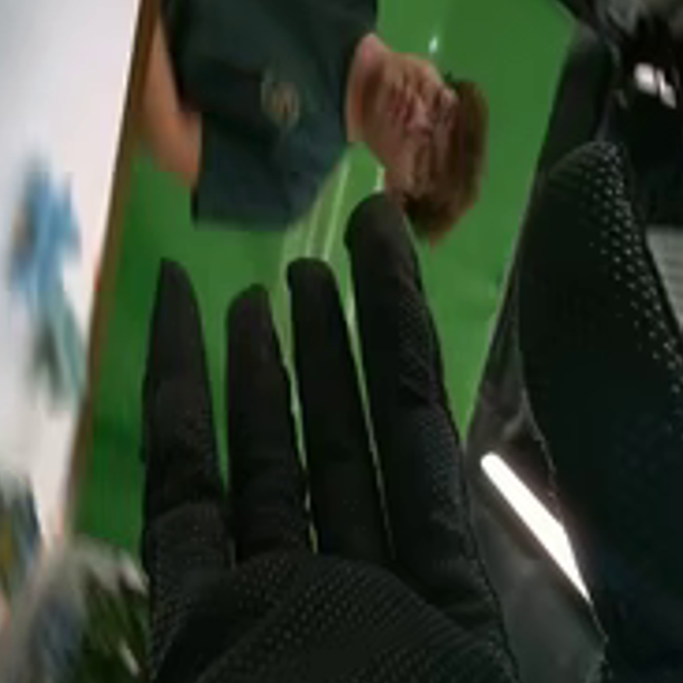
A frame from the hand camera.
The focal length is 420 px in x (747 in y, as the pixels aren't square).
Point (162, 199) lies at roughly 119.5 cm from the camera.
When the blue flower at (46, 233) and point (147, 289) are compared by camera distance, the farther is point (147, 289).
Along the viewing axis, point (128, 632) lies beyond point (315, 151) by 146.8 cm.
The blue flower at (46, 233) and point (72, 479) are 22.2 cm apart.
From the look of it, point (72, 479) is 39.0 cm from the camera.
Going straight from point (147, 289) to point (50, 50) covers 109.3 cm.
